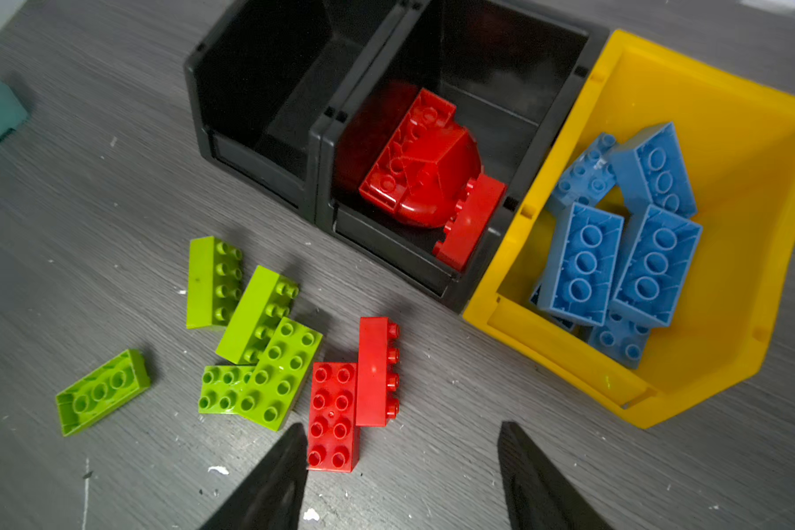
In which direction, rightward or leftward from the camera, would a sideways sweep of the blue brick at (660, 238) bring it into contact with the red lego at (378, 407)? Leftward
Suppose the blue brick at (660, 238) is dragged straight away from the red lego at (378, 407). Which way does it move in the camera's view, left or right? Right
